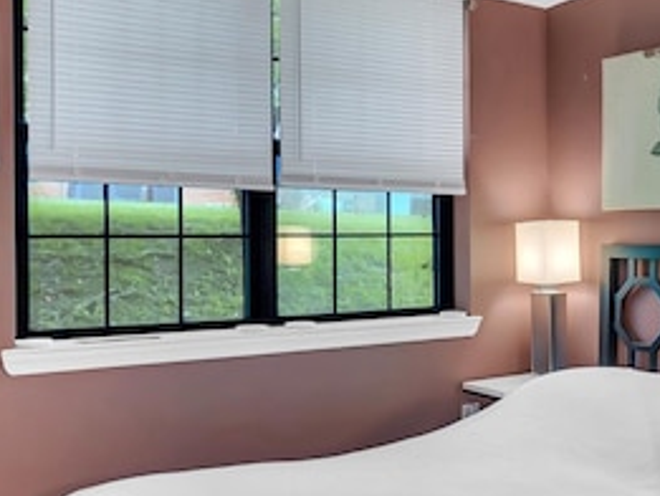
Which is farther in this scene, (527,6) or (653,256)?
(527,6)

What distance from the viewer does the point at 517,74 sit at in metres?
3.70

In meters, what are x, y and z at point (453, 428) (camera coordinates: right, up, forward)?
(0.43, -0.61, 2.86)

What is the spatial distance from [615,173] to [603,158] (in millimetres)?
116

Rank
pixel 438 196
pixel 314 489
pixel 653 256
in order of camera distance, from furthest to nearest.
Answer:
1. pixel 438 196
2. pixel 653 256
3. pixel 314 489

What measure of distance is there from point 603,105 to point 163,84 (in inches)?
68.0

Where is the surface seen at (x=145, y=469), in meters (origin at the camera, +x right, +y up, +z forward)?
(-0.61, -0.75, 3.01)

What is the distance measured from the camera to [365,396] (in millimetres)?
3368

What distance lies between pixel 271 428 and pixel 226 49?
1384 millimetres

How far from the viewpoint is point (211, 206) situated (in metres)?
3.22

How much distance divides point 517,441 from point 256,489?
861mm

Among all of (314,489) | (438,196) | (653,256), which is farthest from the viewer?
(438,196)

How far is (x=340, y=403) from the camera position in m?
3.32

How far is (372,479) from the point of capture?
244 centimetres

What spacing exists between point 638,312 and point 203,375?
1673 millimetres

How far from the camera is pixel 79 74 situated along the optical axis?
9.56 feet

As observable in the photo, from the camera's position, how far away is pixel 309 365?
3.26m

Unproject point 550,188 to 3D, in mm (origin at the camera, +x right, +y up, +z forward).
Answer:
(1000, 269, 3769)

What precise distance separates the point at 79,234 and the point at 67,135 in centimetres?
34

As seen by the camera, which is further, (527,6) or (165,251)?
(527,6)

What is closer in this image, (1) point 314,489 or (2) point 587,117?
(1) point 314,489

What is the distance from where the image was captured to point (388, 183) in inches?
135

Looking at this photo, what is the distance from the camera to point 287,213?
10.9ft
